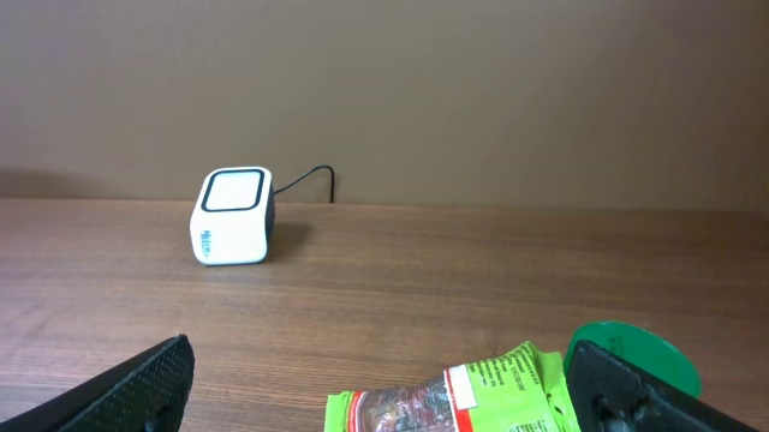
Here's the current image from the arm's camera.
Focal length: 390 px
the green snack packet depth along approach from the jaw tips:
9 cm
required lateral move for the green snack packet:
right
